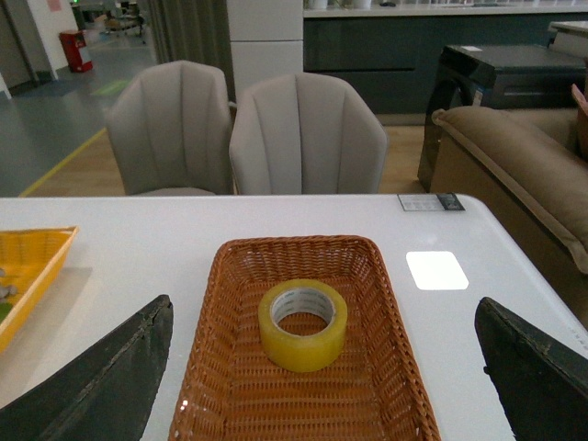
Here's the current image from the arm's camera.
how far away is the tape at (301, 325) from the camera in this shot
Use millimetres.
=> 501 mm
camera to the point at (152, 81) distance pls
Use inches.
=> 52.1 in
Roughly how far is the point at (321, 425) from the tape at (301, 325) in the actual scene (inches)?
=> 5.4 in
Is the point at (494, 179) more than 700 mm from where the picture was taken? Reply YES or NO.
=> YES
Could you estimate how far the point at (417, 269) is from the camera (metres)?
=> 0.624 m
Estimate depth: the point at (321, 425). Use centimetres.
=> 39.0 cm
